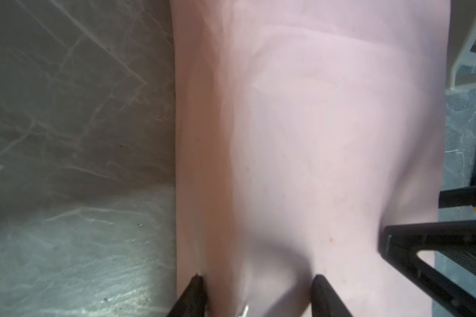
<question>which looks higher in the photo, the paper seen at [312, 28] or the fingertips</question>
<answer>the paper seen at [312, 28]</answer>
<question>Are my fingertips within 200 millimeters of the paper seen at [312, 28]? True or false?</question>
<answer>true</answer>
